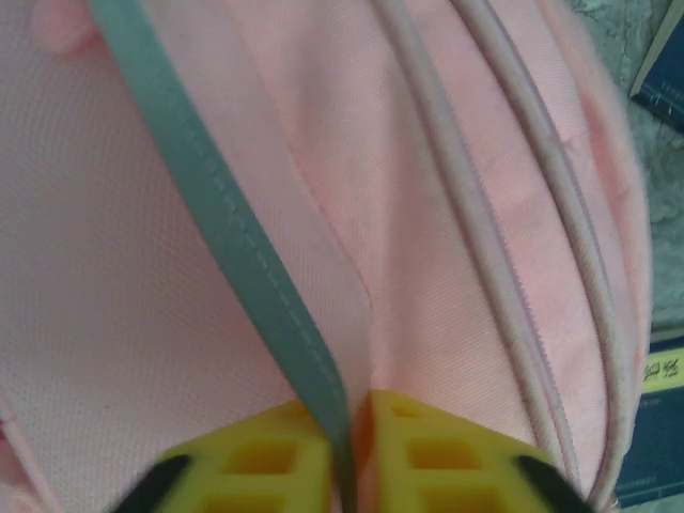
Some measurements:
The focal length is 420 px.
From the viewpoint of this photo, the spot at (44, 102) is 0.080 metres away.
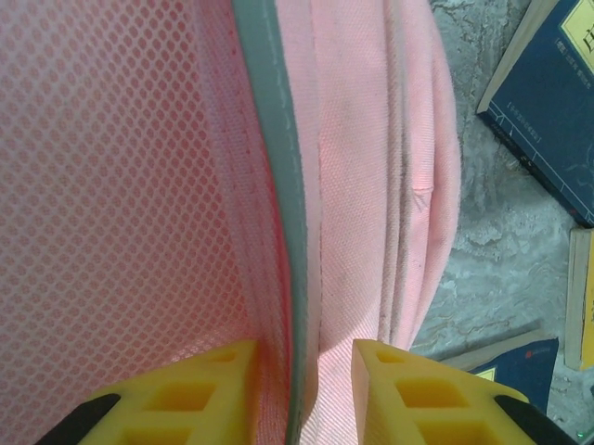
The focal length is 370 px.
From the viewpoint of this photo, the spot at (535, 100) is 0.283 metres away.
